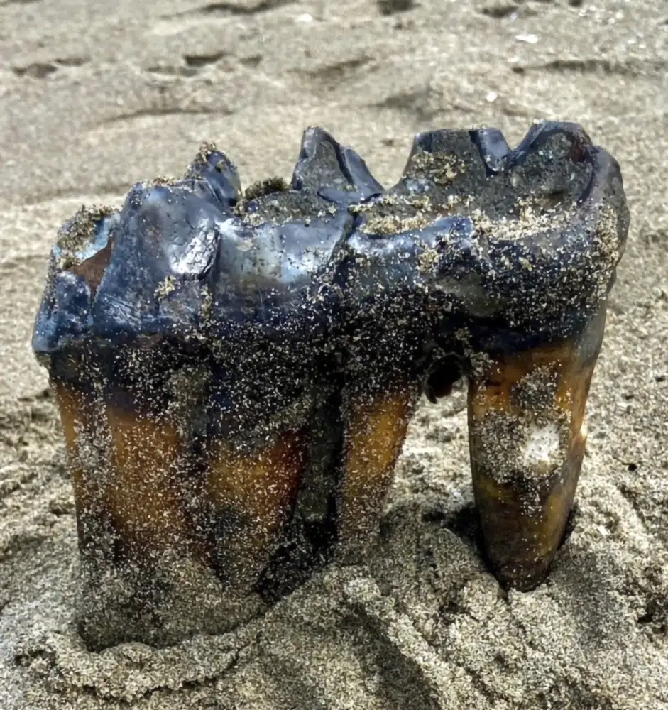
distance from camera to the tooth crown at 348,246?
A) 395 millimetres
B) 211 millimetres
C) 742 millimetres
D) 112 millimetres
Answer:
A
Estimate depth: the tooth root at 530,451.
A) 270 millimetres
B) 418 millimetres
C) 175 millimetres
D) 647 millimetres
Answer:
B
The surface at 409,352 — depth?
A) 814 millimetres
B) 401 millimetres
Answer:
B
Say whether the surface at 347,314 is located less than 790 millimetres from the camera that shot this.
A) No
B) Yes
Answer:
B
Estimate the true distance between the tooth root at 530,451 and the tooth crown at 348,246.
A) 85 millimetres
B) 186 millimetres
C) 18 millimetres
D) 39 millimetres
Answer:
A
